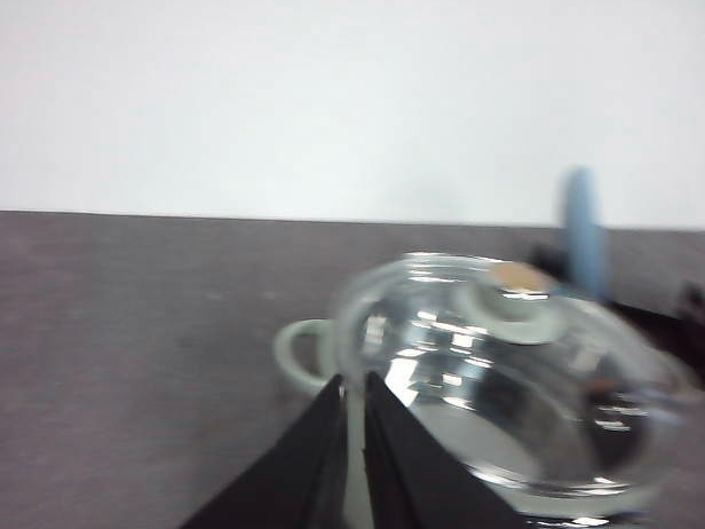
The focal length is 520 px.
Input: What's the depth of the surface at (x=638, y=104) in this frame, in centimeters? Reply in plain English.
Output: That's 84.0cm.
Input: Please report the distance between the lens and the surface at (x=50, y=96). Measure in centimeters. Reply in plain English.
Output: 65.8cm.
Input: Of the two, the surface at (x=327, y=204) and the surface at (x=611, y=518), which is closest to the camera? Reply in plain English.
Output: the surface at (x=611, y=518)
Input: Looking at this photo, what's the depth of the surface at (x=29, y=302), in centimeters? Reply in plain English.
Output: Approximately 56.4cm.
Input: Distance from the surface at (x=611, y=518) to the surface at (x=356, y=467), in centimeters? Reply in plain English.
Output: I'd say 14.7cm.
